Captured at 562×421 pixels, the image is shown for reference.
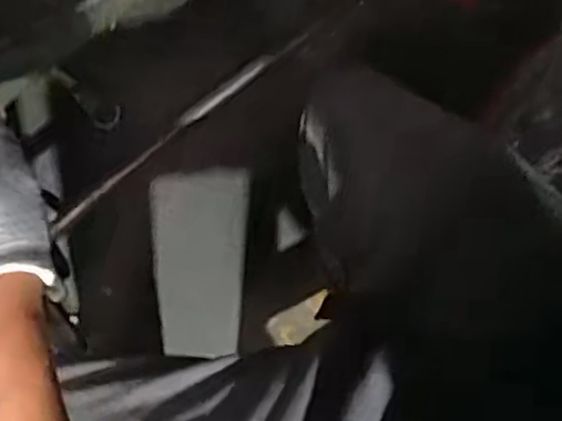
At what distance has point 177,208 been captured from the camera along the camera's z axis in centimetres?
108.5

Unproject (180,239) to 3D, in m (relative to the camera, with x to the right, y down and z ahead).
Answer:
(-0.152, 0.045, 1.101)

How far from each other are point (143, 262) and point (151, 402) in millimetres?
536

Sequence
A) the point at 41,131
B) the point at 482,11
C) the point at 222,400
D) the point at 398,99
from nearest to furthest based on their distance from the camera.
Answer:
the point at 222,400 < the point at 398,99 < the point at 482,11 < the point at 41,131

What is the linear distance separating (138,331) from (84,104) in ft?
1.21

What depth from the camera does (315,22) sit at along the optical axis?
1057mm

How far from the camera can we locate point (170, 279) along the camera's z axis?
1113mm

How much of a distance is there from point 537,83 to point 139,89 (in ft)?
1.98

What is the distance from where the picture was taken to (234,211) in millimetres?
1097

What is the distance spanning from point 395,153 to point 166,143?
1.392ft

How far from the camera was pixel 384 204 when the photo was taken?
0.64 meters

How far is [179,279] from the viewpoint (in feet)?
3.66

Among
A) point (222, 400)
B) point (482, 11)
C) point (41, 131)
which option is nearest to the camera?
point (222, 400)

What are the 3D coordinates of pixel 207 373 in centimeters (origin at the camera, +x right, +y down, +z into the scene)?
(-6.0, 13.2, 59.3)

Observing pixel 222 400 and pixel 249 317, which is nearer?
pixel 222 400

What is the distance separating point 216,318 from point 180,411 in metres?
0.56

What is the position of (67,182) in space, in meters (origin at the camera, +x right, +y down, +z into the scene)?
(-0.354, -0.046, 1.209)

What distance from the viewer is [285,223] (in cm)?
111.3

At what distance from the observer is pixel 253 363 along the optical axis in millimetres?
585

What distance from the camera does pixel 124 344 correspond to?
109.7 centimetres

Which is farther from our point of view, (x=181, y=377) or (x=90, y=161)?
(x=90, y=161)

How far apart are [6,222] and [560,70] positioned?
0.60m
